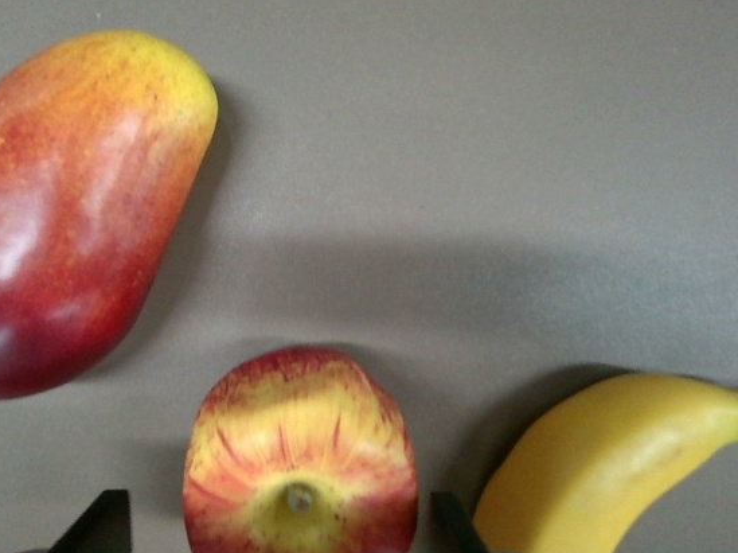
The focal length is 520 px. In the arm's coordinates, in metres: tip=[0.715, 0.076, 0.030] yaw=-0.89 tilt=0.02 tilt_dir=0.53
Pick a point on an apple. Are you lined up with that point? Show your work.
Apple: at (299, 499)
Where the gripper would land: (279, 521)
Gap right in the picture ≈ 0.007 m
Gap up in the picture ≈ 0.019 m
Picture right, in the arm's axes = (cos(yaw), sin(yaw)) = (cos(-0.89), sin(-0.89)) = (0.629, -0.777)
Picture up, in the arm's axes = (-sin(yaw), cos(yaw)) = (0.777, 0.629)
Move = gap right × picture right + gap up × picture up = 0.007 × (0.629, -0.777) + 0.019 × (0.777, 0.629) = (0.019, 0.007) m
Target = tip + move = (0.715, 0.076) + (0.019, 0.007) = (0.734, 0.083) m
Length of the move = √(0.019² + 0.007²) = 0.02025 m
Lined up (within 0.02 m)? 0.02025 ≥ 0.02, so no
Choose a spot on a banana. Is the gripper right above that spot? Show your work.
Banana: at (604, 474)
Where the gripper would land: (279, 521)
Gap right in the picture ≈ 0.102 m
Gap up in the picture ≈ 0.014 m
Picture right, in the arm's axes = (cos(yaw), sin(yaw)) = (cos(-0.89), sin(-0.89)) = (0.629, -0.777)
Picture up, in the arm's axes = (-sin(yaw), cos(yaw)) = (0.777, 0.629)
Move = gap right × picture right + gap up × picture up = 0.102 × (0.629, -0.777) + 0.014 × (0.777, 0.629) = (0.075, -0.070) m
Target = tip + move = (0.715, 0.076) + (0.075, -0.070) = (0.790, 0.006) m
Length of the move = √(0.075² + (-0.070)²) = 0.103 m
Lined up (within 0.02 m)? 0.103 ≥ 0.02, so no
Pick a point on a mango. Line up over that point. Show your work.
Mango: at (47, 211)
Where the gripper would land: (279, 521)
Gap right in the picture ≈ -0.055 m
Gap up in the picture ≈ 0.095 m
Picture right, in the arm's axes = (cos(yaw), sin(yaw)) = (cos(-0.89), sin(-0.89)) = (0.629, -0.777)
Picture up, in the arm's axes = (-sin(yaw), cos(yaw)) = (0.777, 0.629)
Move = gap right × picture right + gap up × picture up = -0.055 × (0.629, -0.777) + 0.095 × (0.777, 0.629) = (0.039, 0.102) m
Target = tip + move = (0.715, 0.076) + (0.039, 0.102) = (0.754, 0.178) m
Length of the move = √(0.039² + 0.102²) = 0.109 m
Lined up before the move (within 0.02 m)? 0.109 ≥ 0.02, so no
